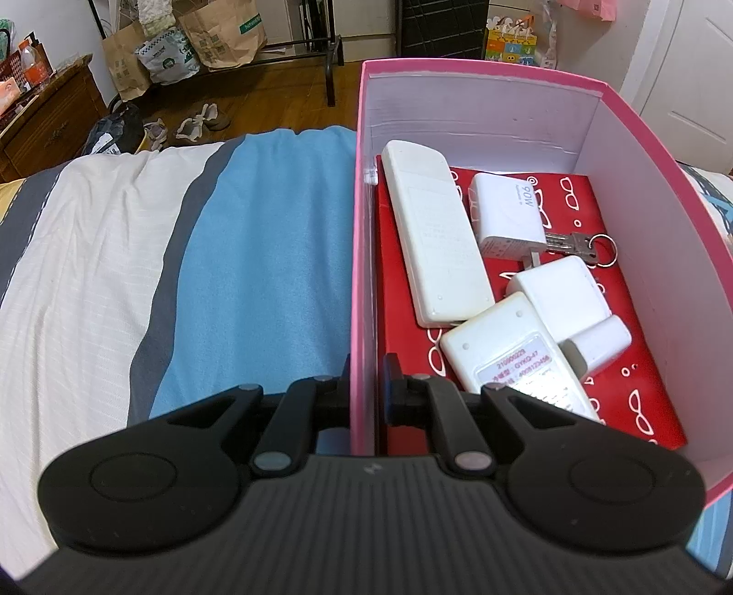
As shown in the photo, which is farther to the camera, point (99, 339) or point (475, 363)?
point (99, 339)

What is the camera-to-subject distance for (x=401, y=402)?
0.09 metres

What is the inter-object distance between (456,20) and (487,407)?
4.787 ft

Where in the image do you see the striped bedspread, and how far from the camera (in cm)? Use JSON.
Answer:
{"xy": [115, 275], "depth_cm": 25.6}

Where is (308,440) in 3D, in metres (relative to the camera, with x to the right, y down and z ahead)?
(-0.013, 0.033, 0.068)

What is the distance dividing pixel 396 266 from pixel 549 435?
15.6 cm

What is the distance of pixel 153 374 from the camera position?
0.21 m

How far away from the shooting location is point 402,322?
0.19m

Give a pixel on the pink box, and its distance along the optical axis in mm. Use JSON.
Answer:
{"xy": [642, 192], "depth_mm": 189}

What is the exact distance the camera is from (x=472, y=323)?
0.594ft

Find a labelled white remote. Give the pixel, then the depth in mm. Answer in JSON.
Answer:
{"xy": [513, 357], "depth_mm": 170}

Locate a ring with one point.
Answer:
(615, 249)

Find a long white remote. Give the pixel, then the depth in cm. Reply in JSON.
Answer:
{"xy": [435, 234], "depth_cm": 20.8}

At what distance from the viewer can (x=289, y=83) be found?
1255 mm

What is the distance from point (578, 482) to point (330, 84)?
127.9 cm

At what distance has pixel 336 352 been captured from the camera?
22.2 centimetres

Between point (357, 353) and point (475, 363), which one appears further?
point (475, 363)

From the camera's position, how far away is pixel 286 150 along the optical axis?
334mm

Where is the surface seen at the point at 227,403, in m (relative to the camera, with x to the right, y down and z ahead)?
(-0.037, 0.032, 0.082)

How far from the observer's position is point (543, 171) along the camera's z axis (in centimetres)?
28.7

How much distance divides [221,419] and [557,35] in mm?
1854

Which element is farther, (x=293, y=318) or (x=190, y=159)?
(x=190, y=159)
